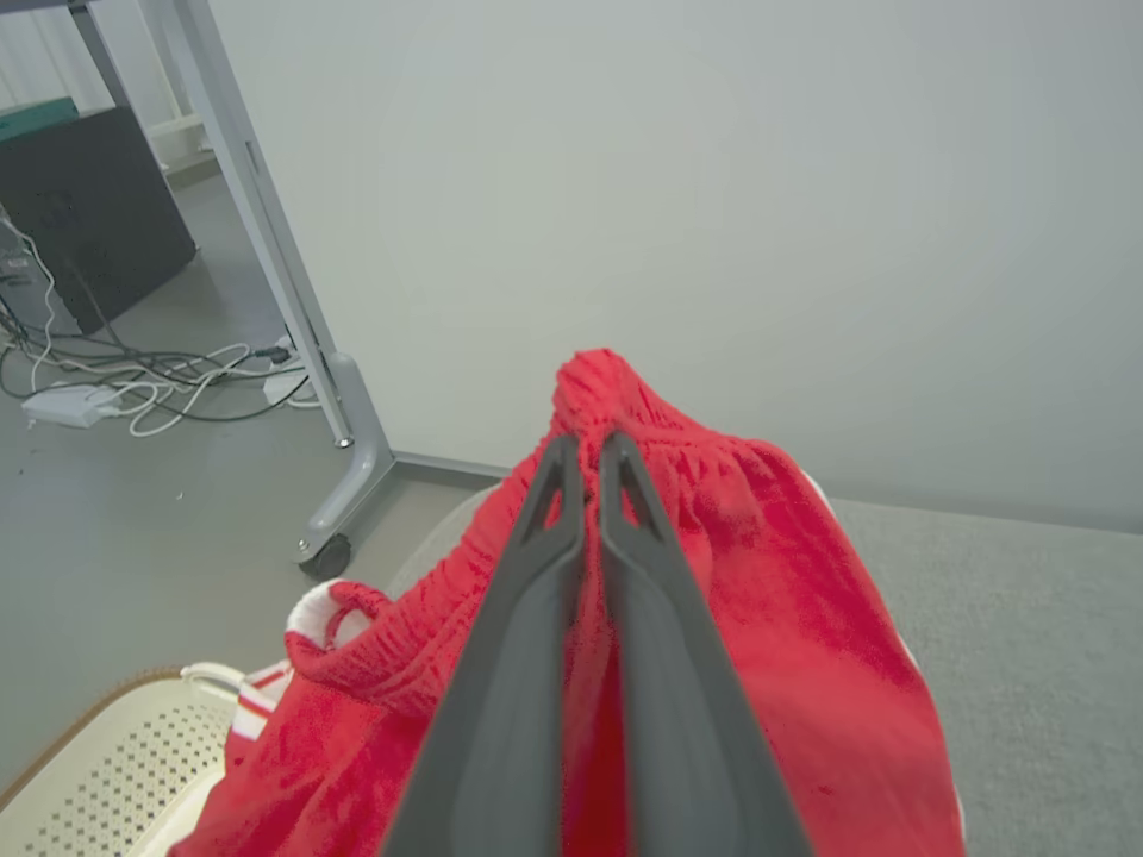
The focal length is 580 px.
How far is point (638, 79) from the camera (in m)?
0.471
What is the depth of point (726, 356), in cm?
60.1
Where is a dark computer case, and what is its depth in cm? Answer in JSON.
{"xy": [69, 180], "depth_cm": 134.8}
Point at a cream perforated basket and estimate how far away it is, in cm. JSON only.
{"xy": [107, 799], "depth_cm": 49.7}
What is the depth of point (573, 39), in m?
0.467
